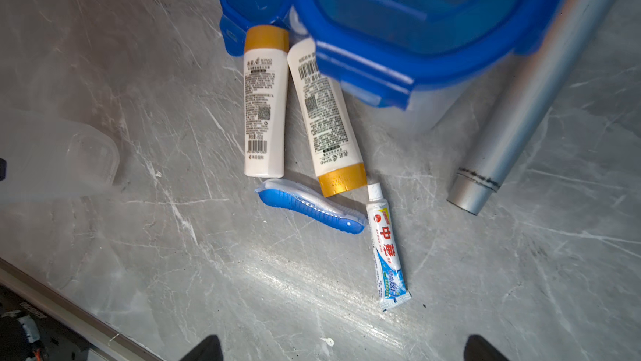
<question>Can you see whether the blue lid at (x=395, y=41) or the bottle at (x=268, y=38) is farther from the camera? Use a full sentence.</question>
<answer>From the camera's viewpoint, the farther of the blue lid at (x=395, y=41) and the bottle at (x=268, y=38) is the bottle.</answer>
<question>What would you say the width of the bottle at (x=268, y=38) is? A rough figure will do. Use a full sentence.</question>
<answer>For the bottle at (x=268, y=38), the width is 0.04 meters.</answer>
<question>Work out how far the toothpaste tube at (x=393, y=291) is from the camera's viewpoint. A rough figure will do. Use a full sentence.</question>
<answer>The distance from the camera to the toothpaste tube at (x=393, y=291) is 0.22 meters.</answer>
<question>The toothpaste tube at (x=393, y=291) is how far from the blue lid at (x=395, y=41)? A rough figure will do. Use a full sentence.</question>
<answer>A straight line from the blue lid at (x=395, y=41) to the toothpaste tube at (x=393, y=291) would be 0.18 meters long.</answer>
